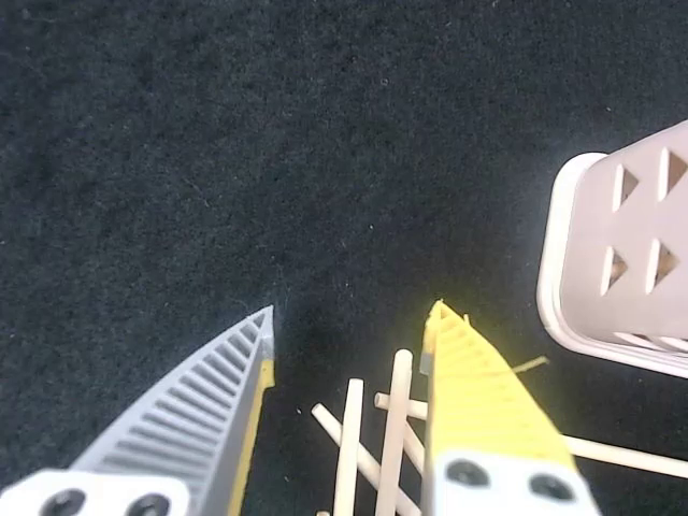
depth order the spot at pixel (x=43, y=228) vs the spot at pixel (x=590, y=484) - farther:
the spot at pixel (x=590, y=484)
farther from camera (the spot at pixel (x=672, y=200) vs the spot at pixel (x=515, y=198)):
the spot at pixel (x=515, y=198)
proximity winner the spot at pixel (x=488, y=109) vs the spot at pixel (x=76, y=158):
the spot at pixel (x=76, y=158)
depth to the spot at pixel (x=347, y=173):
16.3cm
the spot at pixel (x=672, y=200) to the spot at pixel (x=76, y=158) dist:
16.6cm
